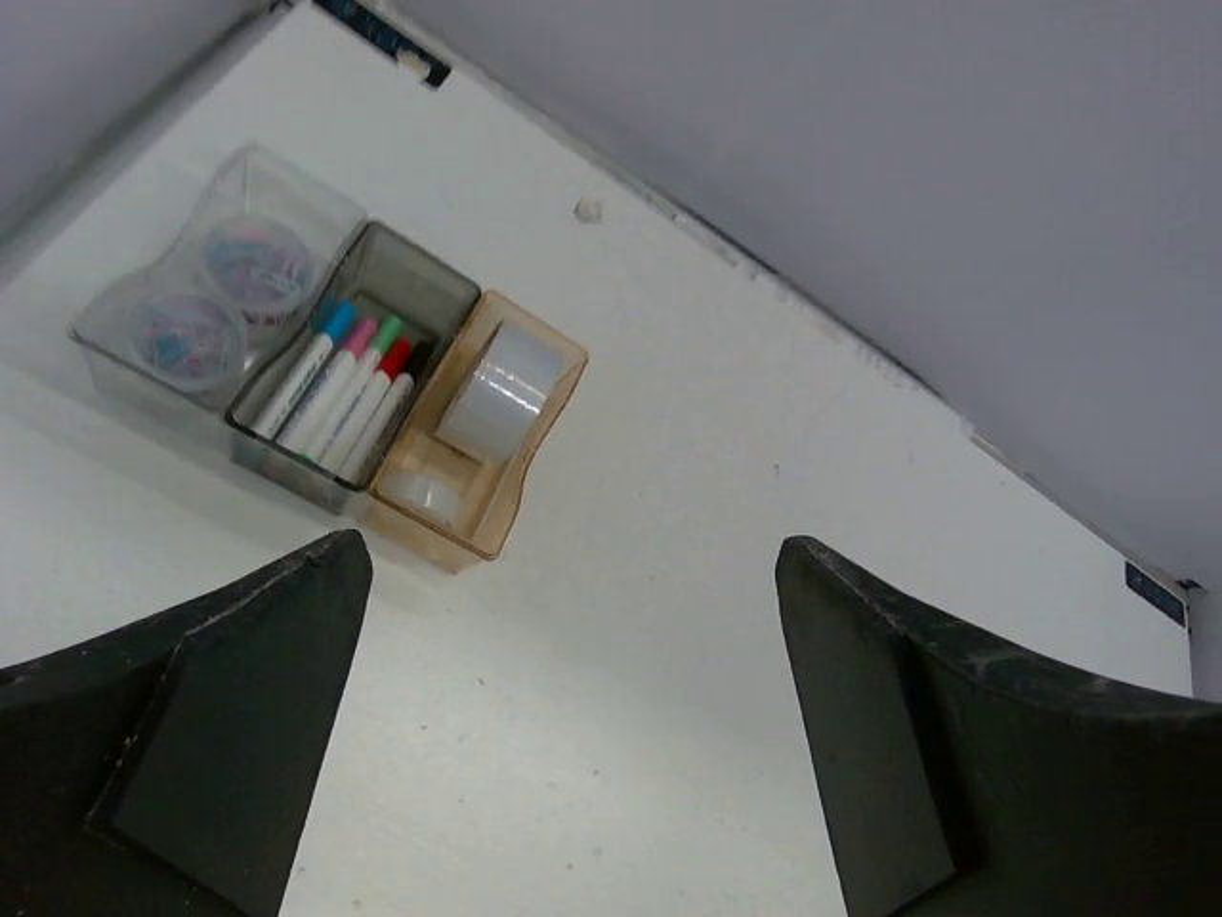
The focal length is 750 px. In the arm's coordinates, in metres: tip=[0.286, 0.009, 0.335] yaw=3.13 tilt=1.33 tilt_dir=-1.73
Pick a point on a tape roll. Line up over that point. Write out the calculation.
Tape roll: at (493, 409)
Spot straight below the gripper: (303, 699)
Offset right in the image ~ 0.068 m
Offset up in the image ~ 0.157 m
Image right, in the arm's axes = (cos(yaw), sin(yaw)) = (cos(3.13), sin(3.13)) = (-1.000, 0.012)
Image up, in the arm's axes = (-sin(yaw), cos(yaw)) = (-0.012, -1.000)
Move = offset right * image right + offset up * image up = 0.068 * (-1.000, 0.012) + 0.157 * (-0.012, -1.000) = (-0.070, -0.156) m
Goal = tip + move = (0.286, 0.009) + (-0.070, -0.156) = (0.216, -0.147) m
Length of the move = sqrt((-0.070)**2 + (-0.156)**2) = 0.171 m
Lined up before the move (within 0.02 m)? 0.171 >= 0.02, so no
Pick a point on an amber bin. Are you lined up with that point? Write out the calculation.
Amber bin: at (489, 488)
Spot straight below the gripper: (303, 699)
Offset right in the image ~ 0.094 m
Offset up in the image ~ 0.137 m
Image right, in the arm's axes = (cos(yaw), sin(yaw)) = (cos(3.13), sin(3.13)) = (-1.000, 0.012)
Image up, in the arm's axes = (-sin(yaw), cos(yaw)) = (-0.012, -1.000)
Move = offset right * image right + offset up * image up = 0.094 * (-1.000, 0.012) + 0.137 * (-0.012, -1.000) = (-0.096, -0.136) m
Goal = tip + move = (0.286, 0.009) + (-0.096, -0.136) = (0.190, -0.127) m
Length of the move = sqrt((-0.096)**2 + (-0.136)**2) = 0.166 m
Lined up (within 0.02 m)? 0.166 >= 0.02, so no
